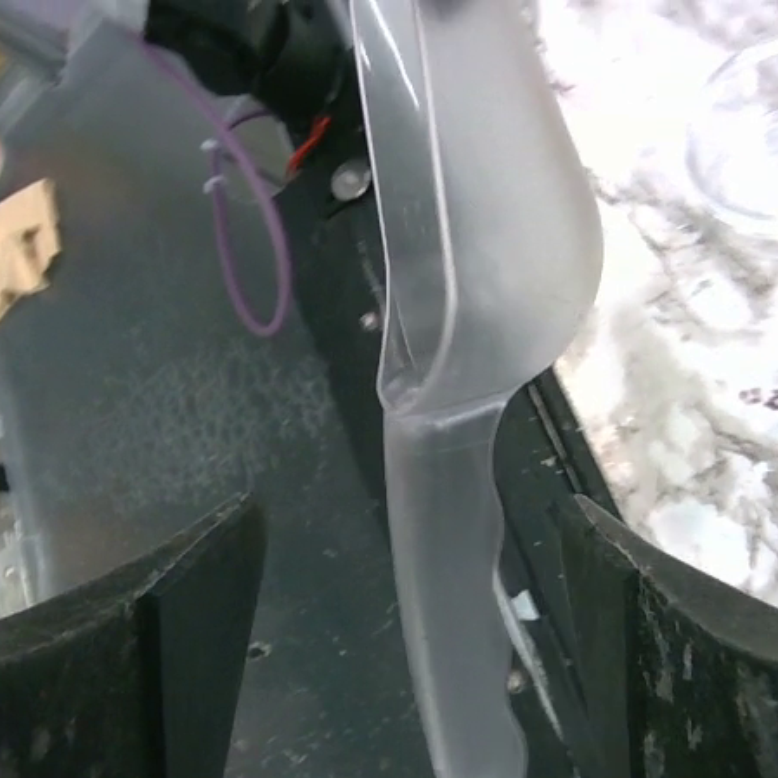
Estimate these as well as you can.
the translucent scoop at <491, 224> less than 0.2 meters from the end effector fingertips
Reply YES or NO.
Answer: YES
